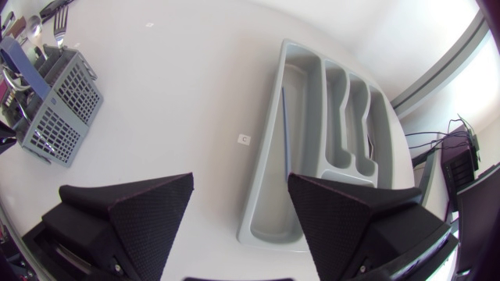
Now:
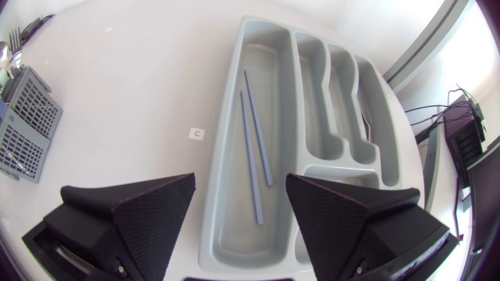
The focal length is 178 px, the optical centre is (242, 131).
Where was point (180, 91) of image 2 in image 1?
[227, 97]
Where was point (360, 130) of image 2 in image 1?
[365, 149]
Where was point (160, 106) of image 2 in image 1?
[210, 107]
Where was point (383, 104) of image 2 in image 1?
[386, 130]
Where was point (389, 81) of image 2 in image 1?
[395, 107]
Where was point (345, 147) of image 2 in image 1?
[352, 160]
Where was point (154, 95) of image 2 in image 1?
[204, 97]
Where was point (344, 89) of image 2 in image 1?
[356, 113]
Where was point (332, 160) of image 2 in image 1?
[342, 168]
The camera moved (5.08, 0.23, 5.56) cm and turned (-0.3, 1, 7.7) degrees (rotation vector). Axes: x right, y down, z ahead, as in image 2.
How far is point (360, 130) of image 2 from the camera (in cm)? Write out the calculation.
Same point in image 1: (365, 149)
Lens distortion: too large to triangulate
Depth ≈ 23.7 cm
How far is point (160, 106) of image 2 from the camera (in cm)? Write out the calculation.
Same point in image 1: (210, 107)
Lens distortion: too large to triangulate
Depth ≈ 22.4 cm
